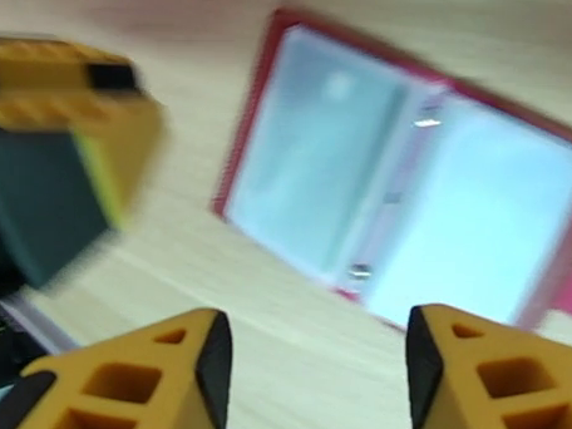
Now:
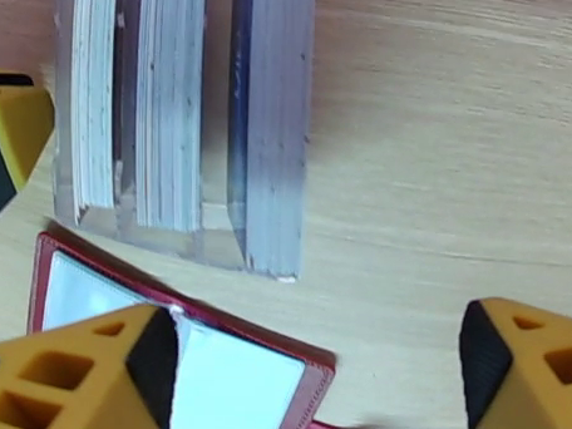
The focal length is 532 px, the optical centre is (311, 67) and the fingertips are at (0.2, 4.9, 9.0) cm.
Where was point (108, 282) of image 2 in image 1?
[356, 54]
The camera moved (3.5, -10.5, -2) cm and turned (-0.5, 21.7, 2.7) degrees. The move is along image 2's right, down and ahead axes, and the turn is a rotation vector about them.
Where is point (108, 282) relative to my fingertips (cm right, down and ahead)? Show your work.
Same point in image 1: (356, 54)
Lens distortion: too large to triangulate
Estimated depth ≈ 21.7 cm
Right of the camera ≈ -9.4 cm
Down from the camera ≈ 10.0 cm
Offset = (right, down, depth) - fingertips = (-9.4, 10.0, 21.7) - (0.2, 4.9, 9.0) = (-9.6, 5.1, 12.7) cm
Between the fingers? no
